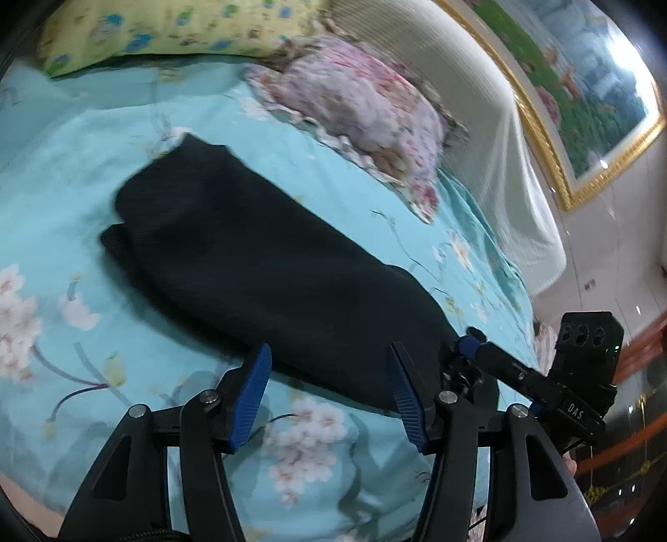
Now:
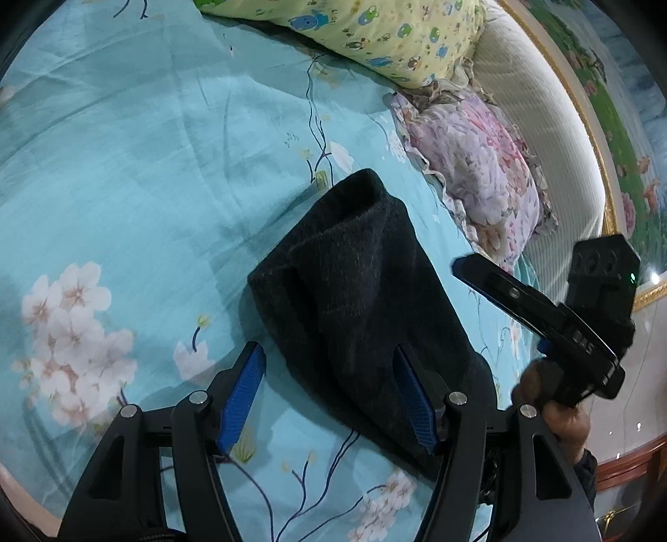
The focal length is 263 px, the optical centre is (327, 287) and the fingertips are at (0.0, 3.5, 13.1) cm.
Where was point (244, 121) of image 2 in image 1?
[92, 142]
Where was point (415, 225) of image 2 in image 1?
[277, 168]
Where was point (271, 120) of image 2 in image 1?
[115, 133]
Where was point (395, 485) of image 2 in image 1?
[310, 414]
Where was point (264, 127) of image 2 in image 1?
[109, 140]
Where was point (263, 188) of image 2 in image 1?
[112, 181]
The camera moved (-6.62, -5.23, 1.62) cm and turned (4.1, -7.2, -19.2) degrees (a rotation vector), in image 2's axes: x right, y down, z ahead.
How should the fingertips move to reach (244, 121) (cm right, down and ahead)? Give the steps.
Same point in image 1: (92, 142)
Lens distortion: too large to triangulate
Estimated depth: about 12.1 cm
Right of the camera: about -4.6 cm
Down from the camera: about -9.3 cm
From the fingertips = (right, down, depth) - fingertips = (-4.6, -9.3, 12.1) - (0.0, 3.5, 13.1) = (-4.6, -12.8, -1.0) cm
Between the fingers? no
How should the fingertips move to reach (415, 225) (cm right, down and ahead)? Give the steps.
Same point in image 1: (277, 168)
Lens distortion: too large to triangulate
Estimated depth: about 26.5 cm
Right of the camera: about 9.5 cm
Down from the camera: about -6.7 cm
From the fingertips = (right, down, depth) - fingertips = (9.5, -6.7, 26.5) - (0.0, 3.5, 13.1) = (9.5, -10.2, 13.4) cm
Between the fingers? no
